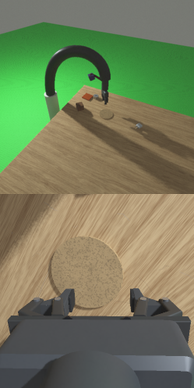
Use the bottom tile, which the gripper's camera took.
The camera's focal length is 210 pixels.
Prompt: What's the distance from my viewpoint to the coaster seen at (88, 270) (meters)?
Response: ~0.243 meters.

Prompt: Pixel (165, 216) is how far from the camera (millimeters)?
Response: ~200 millimeters.

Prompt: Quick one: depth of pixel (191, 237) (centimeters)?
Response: ~20.1 centimeters.

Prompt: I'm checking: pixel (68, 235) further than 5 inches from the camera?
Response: Yes.

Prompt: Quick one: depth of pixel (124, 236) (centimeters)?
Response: ~21.9 centimeters.

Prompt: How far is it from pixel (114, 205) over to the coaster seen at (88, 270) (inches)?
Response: ~3.0 inches.

